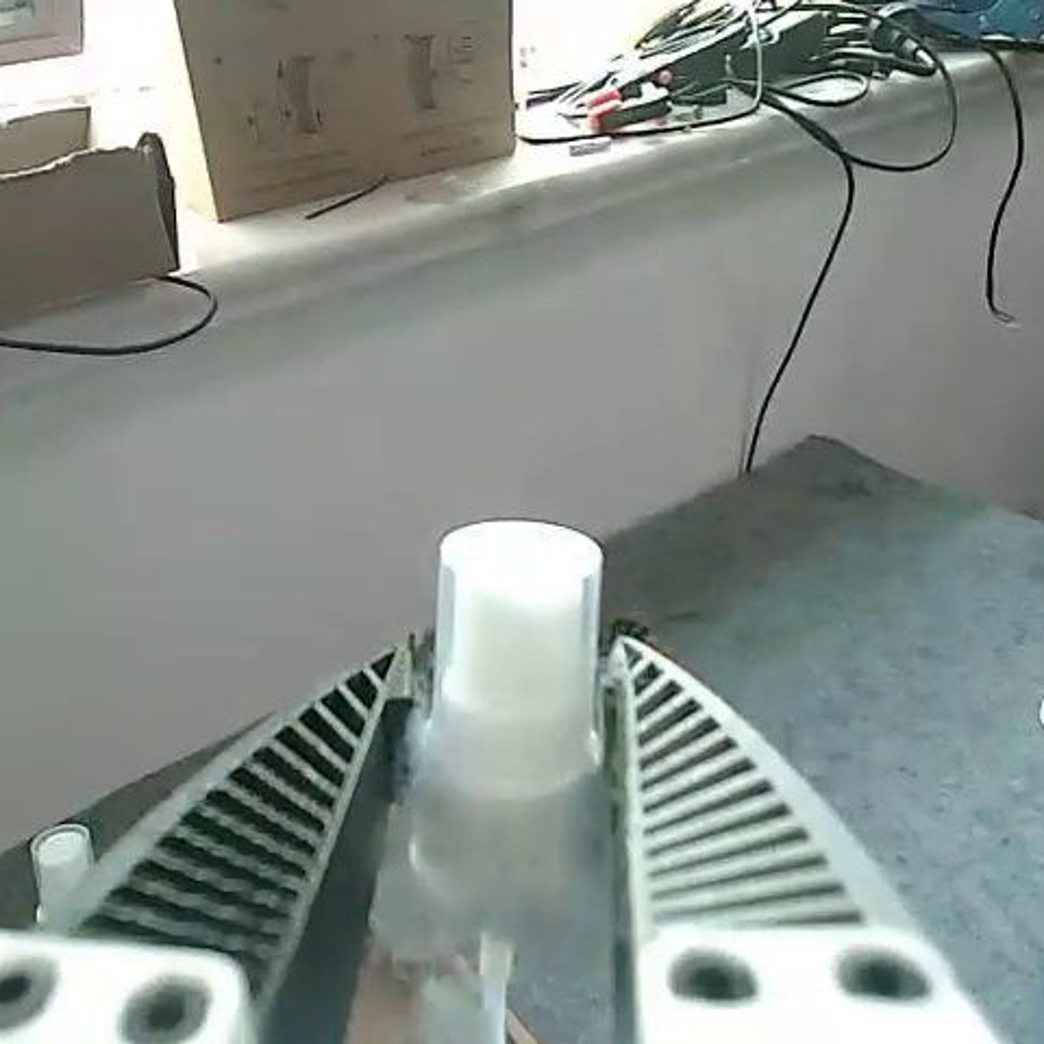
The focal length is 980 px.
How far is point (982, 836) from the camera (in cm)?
44.4
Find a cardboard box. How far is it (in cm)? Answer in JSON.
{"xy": [299, 98], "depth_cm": 48.7}
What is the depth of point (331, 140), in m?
0.503
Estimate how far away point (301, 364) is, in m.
0.499
